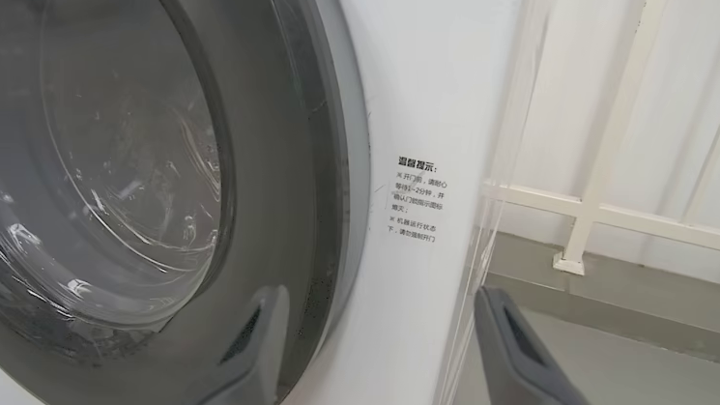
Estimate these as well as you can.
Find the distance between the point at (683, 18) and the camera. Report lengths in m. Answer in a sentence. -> The camera is separated from the point at (683, 18) by 1.069 m.
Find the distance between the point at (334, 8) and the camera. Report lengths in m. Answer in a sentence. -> The camera is separated from the point at (334, 8) by 0.262 m.
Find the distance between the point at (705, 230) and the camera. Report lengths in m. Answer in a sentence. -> The camera is separated from the point at (705, 230) by 1.077 m.
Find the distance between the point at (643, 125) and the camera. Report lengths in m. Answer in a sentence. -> The camera is separated from the point at (643, 125) by 1.144 m.
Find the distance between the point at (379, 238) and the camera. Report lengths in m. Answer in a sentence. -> The camera is separated from the point at (379, 238) by 0.296 m.
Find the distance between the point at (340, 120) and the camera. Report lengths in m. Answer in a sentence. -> The camera is separated from the point at (340, 120) by 0.248 m.
